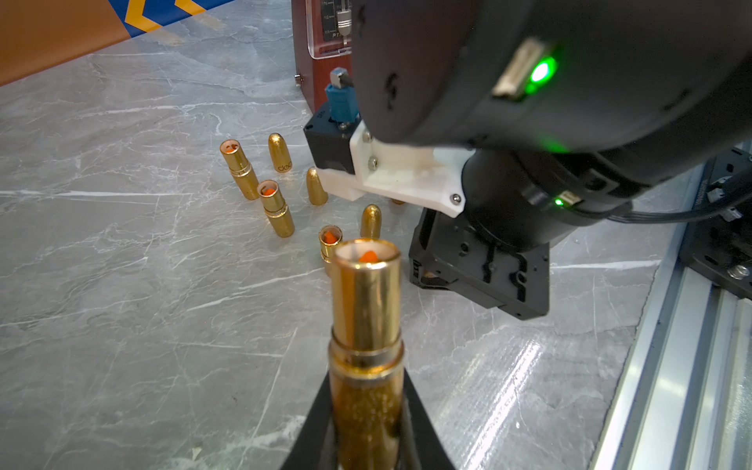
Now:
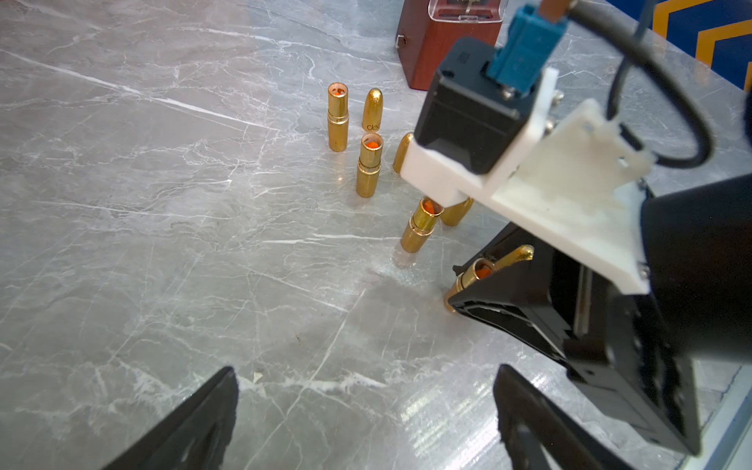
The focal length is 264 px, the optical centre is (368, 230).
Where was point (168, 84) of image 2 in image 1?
[70, 176]
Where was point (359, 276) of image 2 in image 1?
[289, 317]
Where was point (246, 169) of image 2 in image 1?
[162, 241]
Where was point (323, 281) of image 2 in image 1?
[254, 332]
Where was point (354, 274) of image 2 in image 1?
[284, 316]
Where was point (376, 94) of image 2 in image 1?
[276, 138]
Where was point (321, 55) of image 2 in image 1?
[226, 110]
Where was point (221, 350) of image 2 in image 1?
[155, 437]
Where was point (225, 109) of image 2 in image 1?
[134, 187]
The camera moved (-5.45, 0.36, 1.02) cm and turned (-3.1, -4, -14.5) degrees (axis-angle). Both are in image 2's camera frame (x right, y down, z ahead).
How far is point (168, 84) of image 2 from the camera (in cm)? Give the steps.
Same point in image 1: (70, 176)
Lens distortion: small, but non-square pixels can throw off triangulation
Estimated depth ≈ 27.8 cm
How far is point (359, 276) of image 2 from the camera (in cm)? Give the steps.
Same point in image 1: (289, 317)
Lens distortion: small
Without the rotation = (289, 317) rotated by (3.1, 4, 14.5) degrees = (293, 281)
Disparity in x = 293 - 359 = -66 px
Pixels from centre = 293 - 368 = -75 px
Depth = (focal length · move right - pixels from centre · move ahead) / disparity = (264 · (-5.45) - (-75) · 1.02) / (-66) = (-1438.8 - (-76.5)) / (-66) = -1362.3 / (-66) = 20.6 cm
